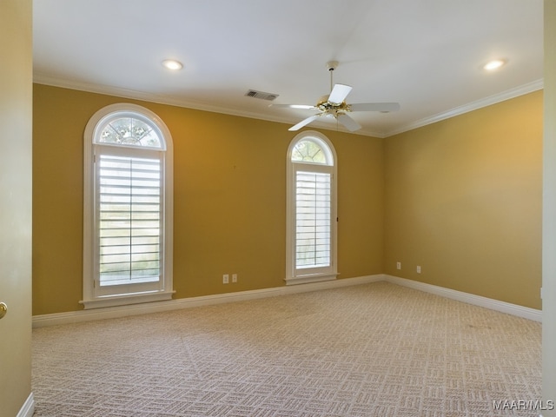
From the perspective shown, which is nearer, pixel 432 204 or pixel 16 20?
pixel 16 20

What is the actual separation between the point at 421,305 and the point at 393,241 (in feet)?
5.05

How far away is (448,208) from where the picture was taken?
175 inches

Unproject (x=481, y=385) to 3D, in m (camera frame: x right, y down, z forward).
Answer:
(1.56, 1.36, 2.18)

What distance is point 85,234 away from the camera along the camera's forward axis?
3.42 m

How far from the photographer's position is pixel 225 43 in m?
2.61

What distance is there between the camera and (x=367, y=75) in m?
3.21

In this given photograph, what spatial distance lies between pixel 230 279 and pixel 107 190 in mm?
2047

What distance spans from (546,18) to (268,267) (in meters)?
3.93

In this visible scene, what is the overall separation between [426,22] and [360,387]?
2.94m

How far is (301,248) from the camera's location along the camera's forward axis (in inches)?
188

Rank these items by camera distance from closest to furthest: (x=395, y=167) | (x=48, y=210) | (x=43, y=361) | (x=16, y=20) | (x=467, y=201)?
(x=16, y=20), (x=43, y=361), (x=48, y=210), (x=467, y=201), (x=395, y=167)

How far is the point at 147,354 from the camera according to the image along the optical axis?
8.75ft

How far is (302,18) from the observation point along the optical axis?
2266 millimetres

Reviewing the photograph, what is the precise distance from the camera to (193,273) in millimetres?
4020

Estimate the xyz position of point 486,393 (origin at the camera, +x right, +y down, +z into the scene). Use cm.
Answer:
(152, 136, 208)

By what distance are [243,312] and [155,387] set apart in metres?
1.70

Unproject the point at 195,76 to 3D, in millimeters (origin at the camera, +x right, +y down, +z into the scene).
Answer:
(-950, -1523, 3281)

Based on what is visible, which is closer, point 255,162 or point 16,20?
point 16,20

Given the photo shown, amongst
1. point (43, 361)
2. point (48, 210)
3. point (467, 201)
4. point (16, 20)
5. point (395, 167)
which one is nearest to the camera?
point (16, 20)

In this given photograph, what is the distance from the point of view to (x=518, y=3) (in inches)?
82.3

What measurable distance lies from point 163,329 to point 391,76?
12.7 feet

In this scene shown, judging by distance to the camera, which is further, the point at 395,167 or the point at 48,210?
the point at 395,167
